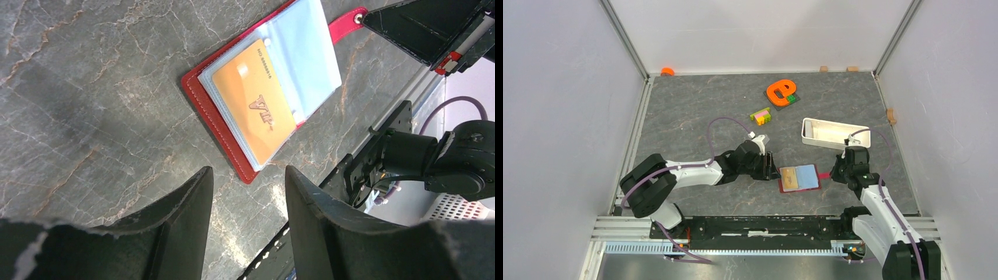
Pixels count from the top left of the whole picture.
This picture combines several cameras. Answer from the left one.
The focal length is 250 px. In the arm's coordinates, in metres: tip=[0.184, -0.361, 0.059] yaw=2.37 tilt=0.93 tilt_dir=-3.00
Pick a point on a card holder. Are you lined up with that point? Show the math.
Card holder: at (217, 123)
Spot straight below the gripper: (204, 156)
Offset right in the image ≈ 0.008 m
Offset up in the image ≈ 0.023 m
Image right, in the arm's axes = (cos(yaw), sin(yaw)) = (cos(2.37), sin(2.37)) = (-0.717, 0.697)
Image up, in the arm's axes = (-sin(yaw), cos(yaw)) = (-0.697, -0.717)
Move = offset right × image right + offset up × image up = 0.008 × (-0.717, 0.697) + 0.023 × (-0.697, -0.717) = (-0.022, -0.011) m
Goal = tip + move = (0.184, -0.361) + (-0.022, -0.011) = (0.162, -0.372) m
Length of the move = √((-0.022)² + (-0.011)²) = 0.025 m
Lined up (within 0.02 m)? 0.025 ≥ 0.02, so no
